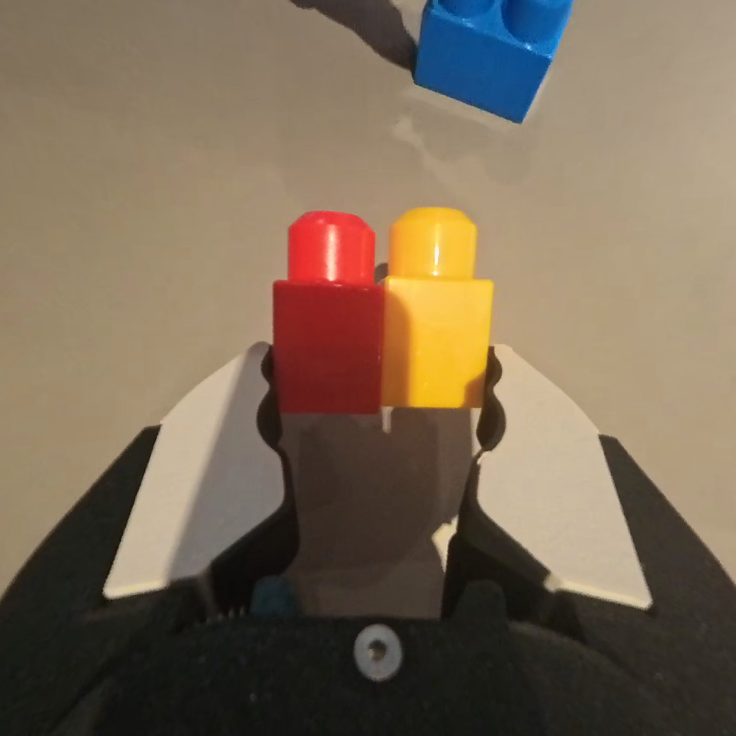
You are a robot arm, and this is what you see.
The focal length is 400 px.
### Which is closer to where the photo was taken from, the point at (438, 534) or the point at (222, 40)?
point at (438, 534)

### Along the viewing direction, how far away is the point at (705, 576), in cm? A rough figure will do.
6

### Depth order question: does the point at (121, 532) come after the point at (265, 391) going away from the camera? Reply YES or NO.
NO

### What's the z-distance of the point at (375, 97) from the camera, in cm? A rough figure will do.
22

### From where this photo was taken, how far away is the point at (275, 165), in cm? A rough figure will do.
21

